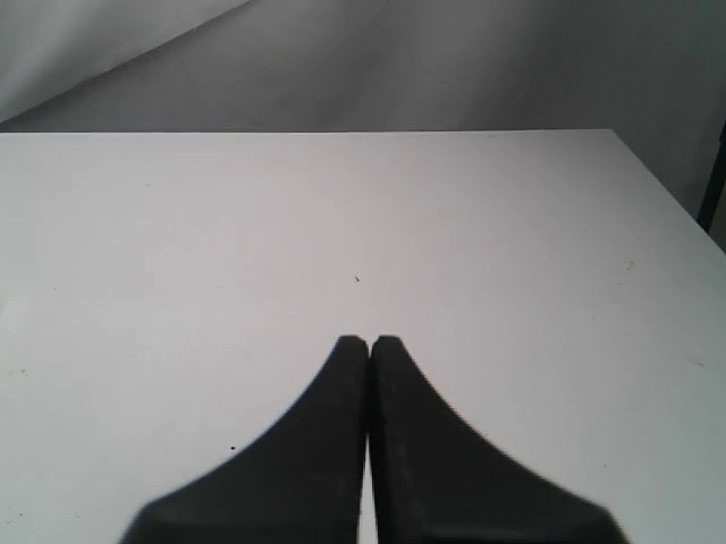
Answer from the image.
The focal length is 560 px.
farther from lens, point x=93, y=443 or point x=466, y=139: point x=466, y=139
estimated depth of point x=235, y=375: 35.6 cm
true distance point x=93, y=443 to point x=235, y=375: 8.5 cm
range to point x=247, y=282: 43.2 cm
depth offset point x=279, y=43 relative to point x=588, y=213: 30.5 cm
